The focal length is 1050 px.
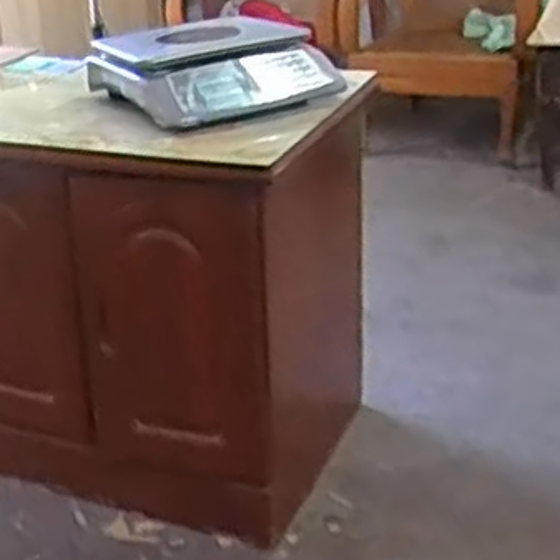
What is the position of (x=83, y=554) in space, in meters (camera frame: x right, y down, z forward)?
(-0.340, 0.471, 1.843)

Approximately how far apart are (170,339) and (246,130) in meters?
0.366

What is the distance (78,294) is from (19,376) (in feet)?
0.778

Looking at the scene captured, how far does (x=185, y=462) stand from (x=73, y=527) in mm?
255

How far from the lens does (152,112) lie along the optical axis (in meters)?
1.698

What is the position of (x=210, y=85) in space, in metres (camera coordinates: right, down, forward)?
(-0.113, -0.317, 1.694)

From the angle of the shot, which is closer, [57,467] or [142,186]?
[142,186]

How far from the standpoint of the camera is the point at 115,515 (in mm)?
1894

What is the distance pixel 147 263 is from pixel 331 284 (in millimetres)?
570

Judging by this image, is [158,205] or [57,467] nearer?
[158,205]

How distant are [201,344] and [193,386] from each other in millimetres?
85

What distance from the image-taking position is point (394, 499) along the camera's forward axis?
6.494ft

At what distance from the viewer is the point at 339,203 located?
6.787 feet

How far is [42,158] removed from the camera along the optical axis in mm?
1707

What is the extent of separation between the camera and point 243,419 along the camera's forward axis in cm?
174.4

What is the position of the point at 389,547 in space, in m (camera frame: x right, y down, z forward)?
(0.181, 0.452, 1.893)

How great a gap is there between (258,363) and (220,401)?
9.6cm

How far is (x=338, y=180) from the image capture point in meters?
2.038

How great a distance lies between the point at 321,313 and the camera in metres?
2.166

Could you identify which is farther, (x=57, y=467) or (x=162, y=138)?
(x=57, y=467)

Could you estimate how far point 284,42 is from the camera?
1.841 metres
